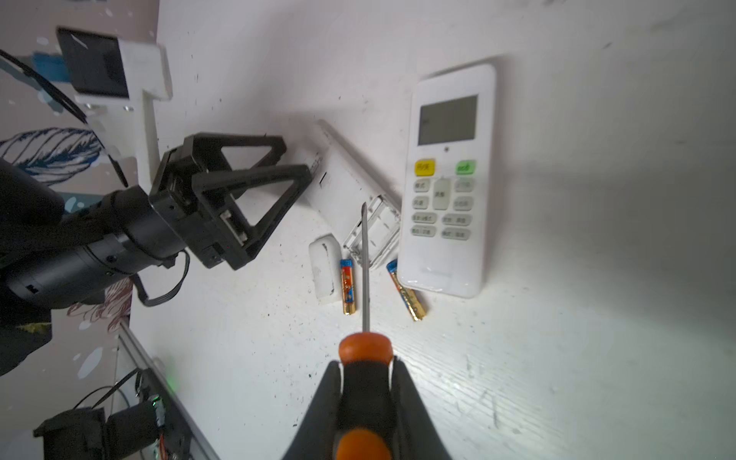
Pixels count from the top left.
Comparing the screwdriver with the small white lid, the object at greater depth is the small white lid.
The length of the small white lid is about 55 mm.
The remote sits 207 mm from the camera.
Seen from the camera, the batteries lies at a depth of 212 mm.
